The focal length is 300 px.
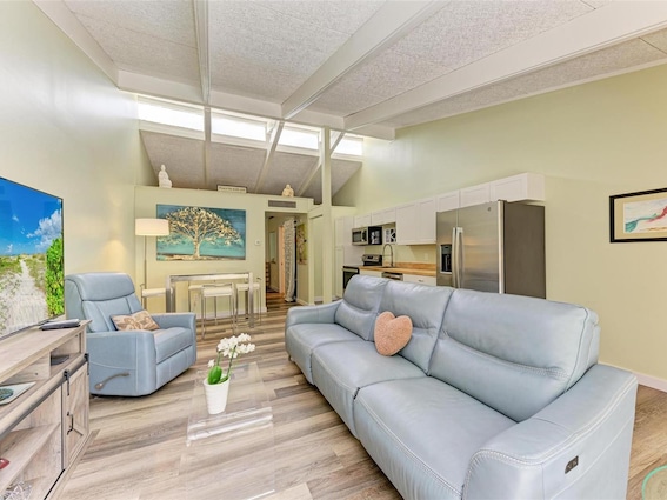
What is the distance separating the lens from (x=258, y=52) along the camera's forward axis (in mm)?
3128

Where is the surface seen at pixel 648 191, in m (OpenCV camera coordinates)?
(2.73, -0.51, 2.54)

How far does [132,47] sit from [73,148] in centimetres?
137

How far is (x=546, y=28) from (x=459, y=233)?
1984mm

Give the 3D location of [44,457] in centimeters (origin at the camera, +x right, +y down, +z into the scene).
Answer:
(-151, 108, 160)

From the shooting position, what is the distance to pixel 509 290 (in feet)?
10.1

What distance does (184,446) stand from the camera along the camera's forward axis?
76.2 inches

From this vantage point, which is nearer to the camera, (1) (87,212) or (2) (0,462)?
(2) (0,462)

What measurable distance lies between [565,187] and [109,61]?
532 cm

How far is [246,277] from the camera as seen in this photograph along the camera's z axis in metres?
5.10

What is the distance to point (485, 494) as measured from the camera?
92 centimetres

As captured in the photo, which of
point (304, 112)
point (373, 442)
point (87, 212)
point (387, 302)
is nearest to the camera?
point (373, 442)

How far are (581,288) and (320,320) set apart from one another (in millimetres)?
2717

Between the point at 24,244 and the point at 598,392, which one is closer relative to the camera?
the point at 598,392

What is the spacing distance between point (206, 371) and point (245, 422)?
22.5 inches

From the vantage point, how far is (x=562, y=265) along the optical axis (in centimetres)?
319

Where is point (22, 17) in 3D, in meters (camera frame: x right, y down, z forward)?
(-2.15, -1.61, 2.12)

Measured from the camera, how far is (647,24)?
198 cm

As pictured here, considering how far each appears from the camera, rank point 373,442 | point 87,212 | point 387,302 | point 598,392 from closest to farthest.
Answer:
point 598,392, point 373,442, point 387,302, point 87,212

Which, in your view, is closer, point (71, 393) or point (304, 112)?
point (71, 393)

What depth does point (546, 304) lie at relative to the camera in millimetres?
1473

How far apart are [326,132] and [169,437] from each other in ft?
14.5

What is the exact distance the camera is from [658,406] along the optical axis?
88.8 inches
